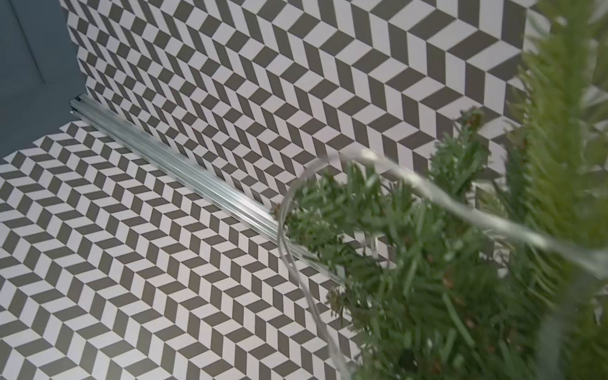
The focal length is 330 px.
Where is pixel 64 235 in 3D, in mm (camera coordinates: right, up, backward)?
(-349, -62, -437)

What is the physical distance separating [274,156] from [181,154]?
20.2cm

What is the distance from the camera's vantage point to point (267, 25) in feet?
1.231

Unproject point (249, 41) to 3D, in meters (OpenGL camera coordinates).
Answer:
(-0.068, 0.168, -0.398)

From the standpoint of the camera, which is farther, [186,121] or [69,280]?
[186,121]

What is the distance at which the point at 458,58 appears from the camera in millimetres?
318

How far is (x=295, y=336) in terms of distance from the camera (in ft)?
1.572

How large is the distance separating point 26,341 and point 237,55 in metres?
0.414

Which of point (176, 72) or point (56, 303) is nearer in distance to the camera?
point (56, 303)

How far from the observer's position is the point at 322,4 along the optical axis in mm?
339

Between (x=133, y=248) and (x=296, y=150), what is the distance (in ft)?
0.926

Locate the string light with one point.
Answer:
(314, 308)

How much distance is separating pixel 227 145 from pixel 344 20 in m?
0.269

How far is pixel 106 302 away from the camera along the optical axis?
404 mm

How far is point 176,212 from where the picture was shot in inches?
20.84

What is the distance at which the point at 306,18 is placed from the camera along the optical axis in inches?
13.93

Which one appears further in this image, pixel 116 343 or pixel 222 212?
pixel 222 212

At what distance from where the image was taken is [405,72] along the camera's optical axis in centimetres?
34.6
